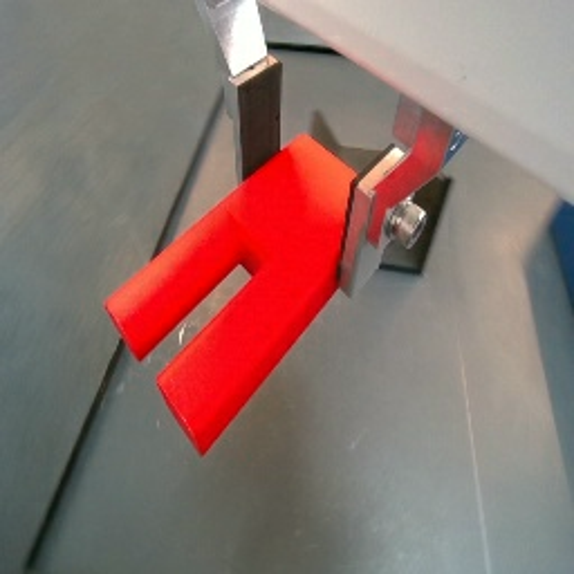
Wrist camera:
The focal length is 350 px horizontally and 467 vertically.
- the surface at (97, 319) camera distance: 0.247 m
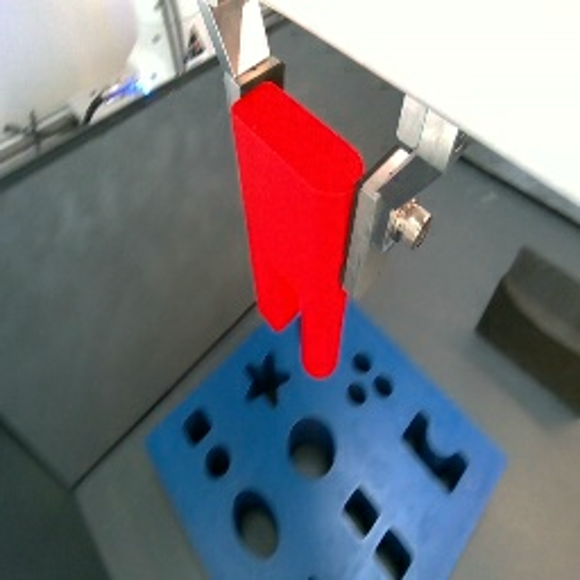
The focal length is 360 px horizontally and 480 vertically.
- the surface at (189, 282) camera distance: 0.403 m
